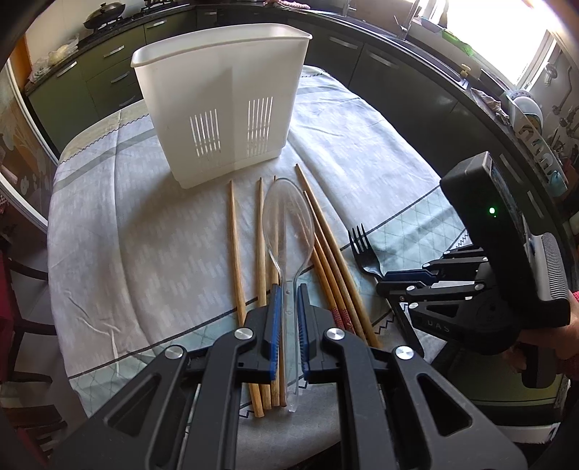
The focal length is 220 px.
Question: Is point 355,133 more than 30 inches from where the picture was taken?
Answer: No

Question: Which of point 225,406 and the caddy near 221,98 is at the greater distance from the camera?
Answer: I'd go with the caddy near 221,98.

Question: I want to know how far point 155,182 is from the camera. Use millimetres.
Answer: About 231 millimetres from the camera.

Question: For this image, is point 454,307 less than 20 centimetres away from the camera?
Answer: Yes

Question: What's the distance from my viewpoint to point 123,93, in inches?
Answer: I'd say 39.2 inches.

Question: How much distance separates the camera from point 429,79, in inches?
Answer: Around 19.9 inches.

